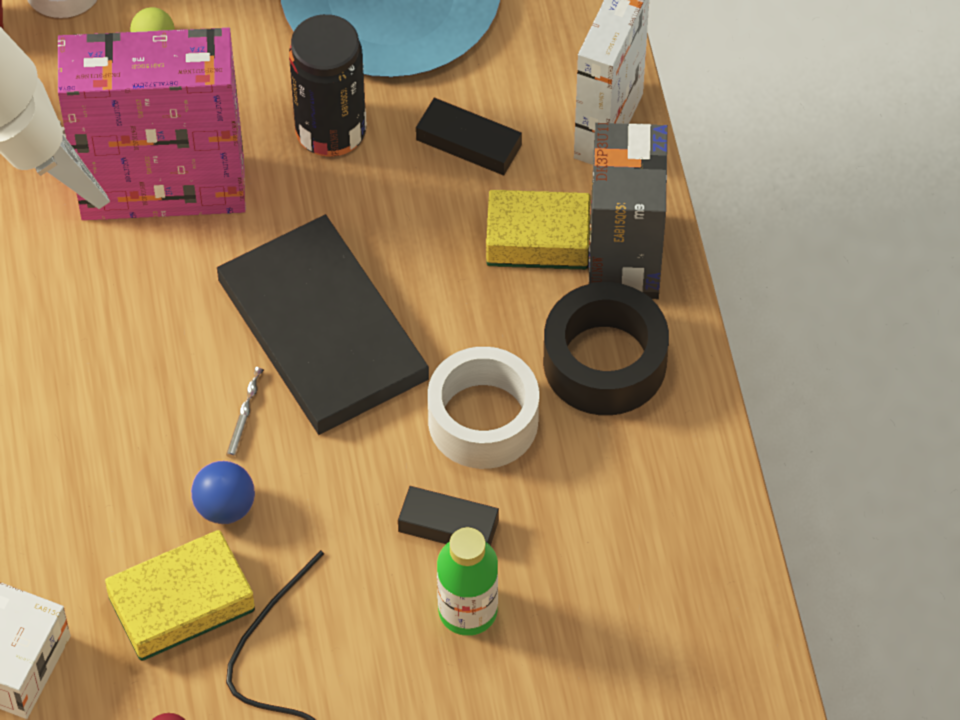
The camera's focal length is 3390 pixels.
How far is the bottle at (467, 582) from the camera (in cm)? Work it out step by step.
Actual span ≈ 5.2 cm
Edges: (437, 582), (497, 582)
Apparent span = 497 − 437 = 60 px
Distance from the camera = focal length × actual span / apparent span = 3390 × 5.2 / 60 = 293.8 cm
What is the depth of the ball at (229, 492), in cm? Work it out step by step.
Actual span ≈ 5.6 cm
Edges: (191, 492), (254, 492)
Apparent span = 254 − 191 = 63 px
Distance from the camera = focal length × actual span / apparent span = 3390 × 5.6 / 63 = 301.3 cm
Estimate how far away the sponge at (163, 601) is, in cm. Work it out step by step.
Actual span ≈ 11.4 cm
Edges: (120, 621), (240, 568)
Apparent span = √((240 − 120)² + (621 − 568)²) = 131 px
Distance from the camera = focal length × actual span / apparent span = 3390 × 11.4 / 131 = 295.0 cm
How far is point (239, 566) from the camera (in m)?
2.981
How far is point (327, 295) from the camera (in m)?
3.133
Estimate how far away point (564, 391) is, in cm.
308.8
